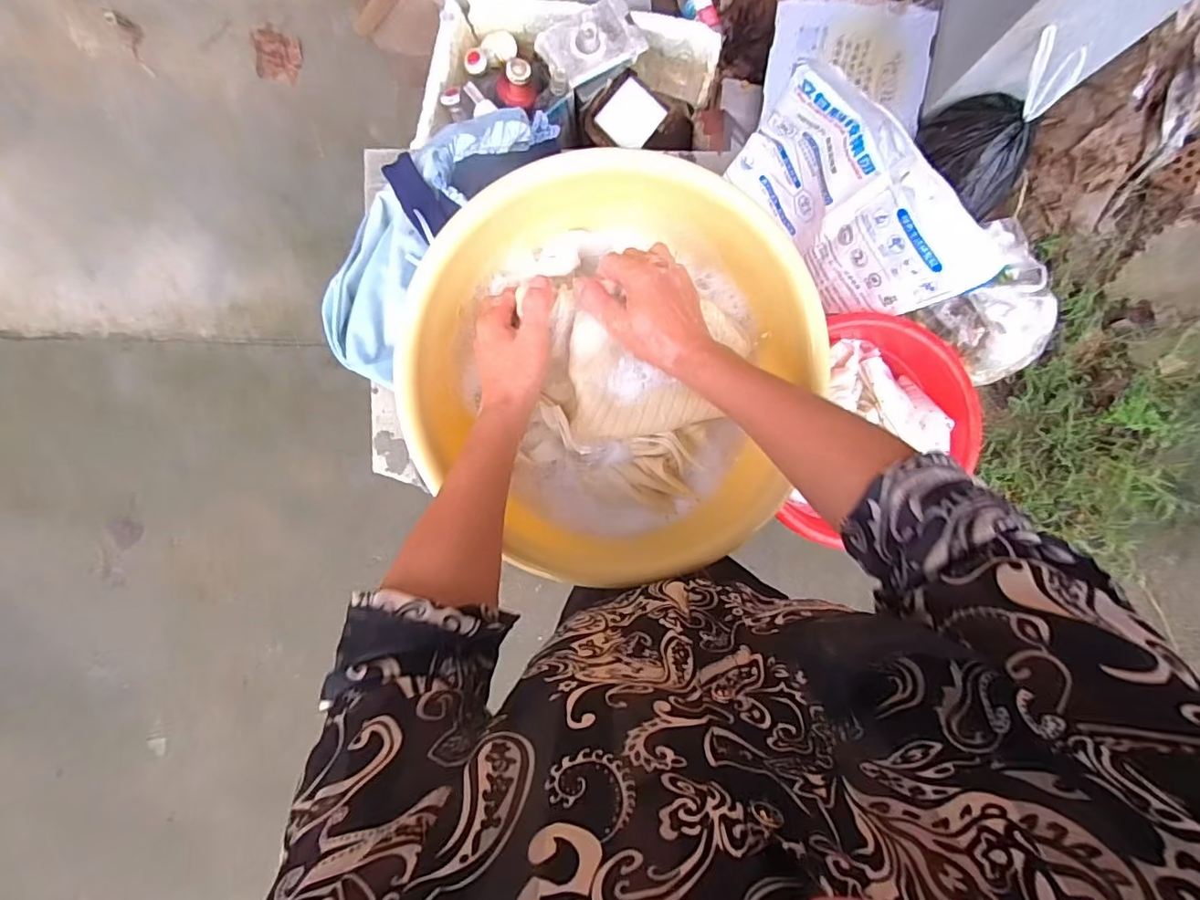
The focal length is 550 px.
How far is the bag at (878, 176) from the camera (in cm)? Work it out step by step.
Endpoints: (797, 66), (972, 291)
True span ≈ 38.8 cm
Span in the image = √((972 − 797)² + (291 − 66)²) = 285 px
Depth = focal length × true span ÷ span in the image = 550 × 38.8 ÷ 285 = 74.9 cm
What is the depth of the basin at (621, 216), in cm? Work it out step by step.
Endpoints: (610, 148), (610, 585)
True span ≈ 42.2 cm
Span in the image = 585 − 148 = 437 px
Depth = focal length × true span ÷ span in the image = 550 × 42.2 ÷ 437 = 53.1 cm
